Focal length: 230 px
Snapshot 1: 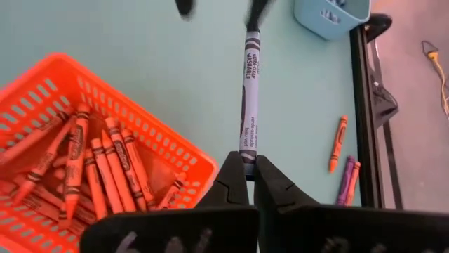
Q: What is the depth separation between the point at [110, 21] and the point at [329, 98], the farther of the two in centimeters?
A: 8.4
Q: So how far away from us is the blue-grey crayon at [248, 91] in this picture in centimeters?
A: 11.2
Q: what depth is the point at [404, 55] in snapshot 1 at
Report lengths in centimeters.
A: 184.3
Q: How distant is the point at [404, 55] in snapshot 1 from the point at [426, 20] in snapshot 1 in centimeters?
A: 71.8
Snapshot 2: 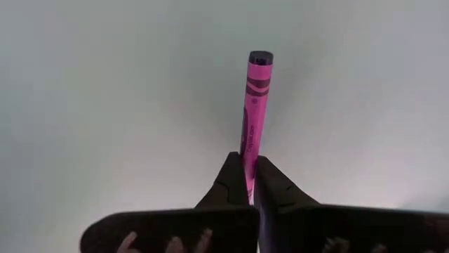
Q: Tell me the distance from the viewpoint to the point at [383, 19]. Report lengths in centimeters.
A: 8.1
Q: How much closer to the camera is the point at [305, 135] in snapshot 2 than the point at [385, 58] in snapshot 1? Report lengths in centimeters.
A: 162.3
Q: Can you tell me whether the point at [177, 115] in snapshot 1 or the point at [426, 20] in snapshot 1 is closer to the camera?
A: point at [177, 115] in snapshot 1
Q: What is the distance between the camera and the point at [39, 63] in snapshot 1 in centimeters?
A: 16.0
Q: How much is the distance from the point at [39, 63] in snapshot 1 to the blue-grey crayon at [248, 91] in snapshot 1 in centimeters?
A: 15.2
